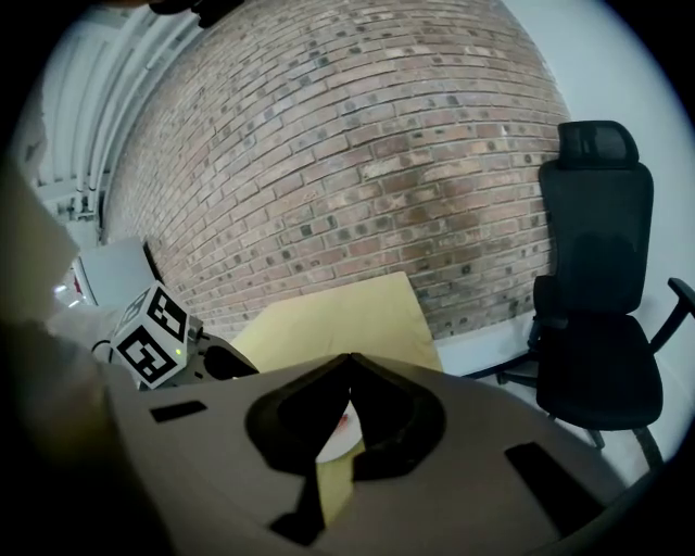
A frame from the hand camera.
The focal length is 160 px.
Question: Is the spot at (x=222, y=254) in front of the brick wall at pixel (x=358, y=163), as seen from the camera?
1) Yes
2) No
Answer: 2

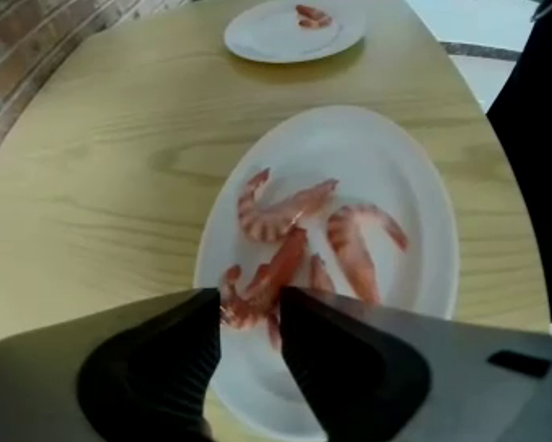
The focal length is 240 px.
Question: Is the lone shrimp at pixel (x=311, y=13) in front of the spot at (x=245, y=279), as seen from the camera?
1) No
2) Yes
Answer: 1

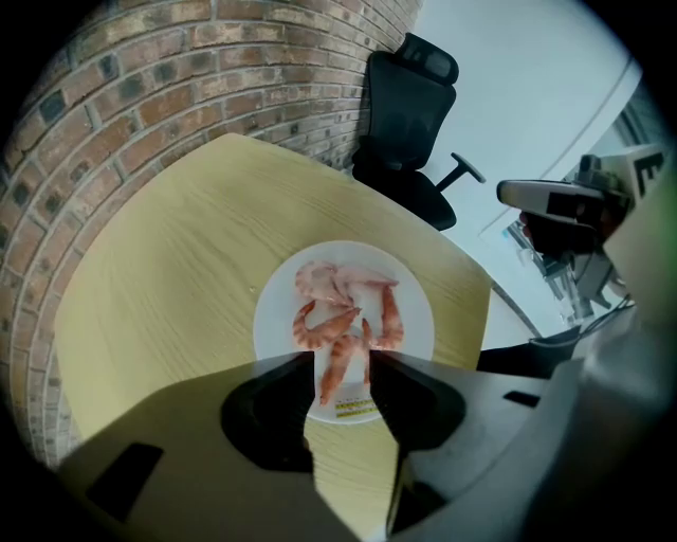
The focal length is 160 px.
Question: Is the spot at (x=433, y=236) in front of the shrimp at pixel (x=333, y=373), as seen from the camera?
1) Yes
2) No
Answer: 2

